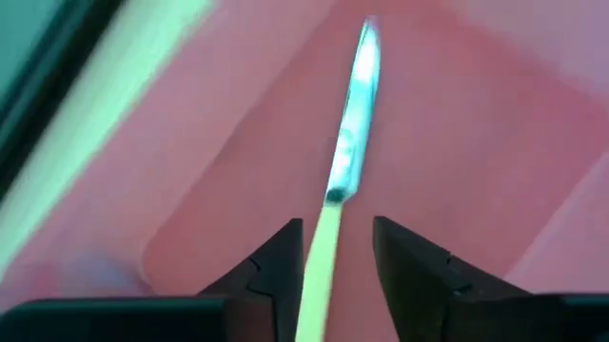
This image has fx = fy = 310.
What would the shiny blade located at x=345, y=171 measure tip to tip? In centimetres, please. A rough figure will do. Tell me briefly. In real life, the shiny blade located at x=345, y=171 is about 10 cm long.
